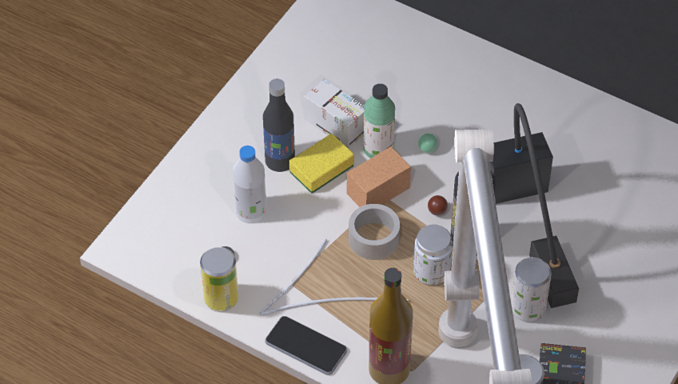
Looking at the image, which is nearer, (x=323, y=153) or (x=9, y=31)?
(x=323, y=153)

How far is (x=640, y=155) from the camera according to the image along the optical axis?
3.70 m

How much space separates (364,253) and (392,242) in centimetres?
5.9

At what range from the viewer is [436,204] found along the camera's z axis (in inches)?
141.03

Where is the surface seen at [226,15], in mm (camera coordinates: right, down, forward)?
(-296, -464, 4888)

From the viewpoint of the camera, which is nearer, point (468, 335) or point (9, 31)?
point (468, 335)

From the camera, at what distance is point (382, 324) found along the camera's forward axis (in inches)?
127.04

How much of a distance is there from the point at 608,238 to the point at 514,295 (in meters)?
0.27

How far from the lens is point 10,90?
186.37 inches

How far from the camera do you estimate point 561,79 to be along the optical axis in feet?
12.54

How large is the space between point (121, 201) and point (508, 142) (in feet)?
4.20

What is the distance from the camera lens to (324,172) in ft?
11.90

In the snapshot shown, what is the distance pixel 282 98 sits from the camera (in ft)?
11.58

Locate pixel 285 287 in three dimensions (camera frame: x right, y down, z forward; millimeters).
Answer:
(-100, 180, 3502)

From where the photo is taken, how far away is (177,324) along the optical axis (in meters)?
4.30

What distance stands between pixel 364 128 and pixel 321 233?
0.23 metres

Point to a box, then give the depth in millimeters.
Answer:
(379,178), 3577 millimeters
